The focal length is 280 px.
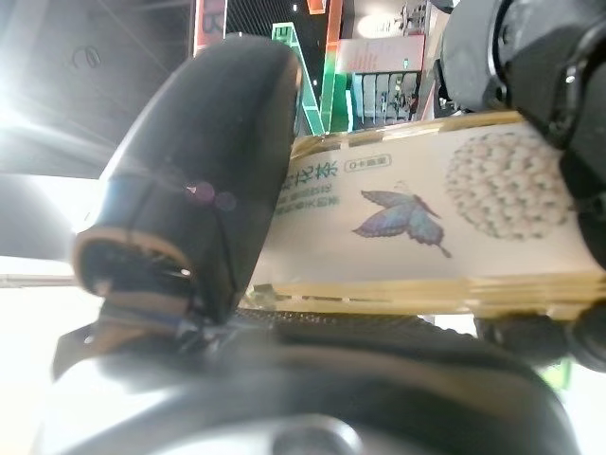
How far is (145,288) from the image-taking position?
5.6 cm

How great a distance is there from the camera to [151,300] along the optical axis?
0.056 m

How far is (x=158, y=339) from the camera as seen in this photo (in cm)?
5.5

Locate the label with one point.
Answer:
[426,228]
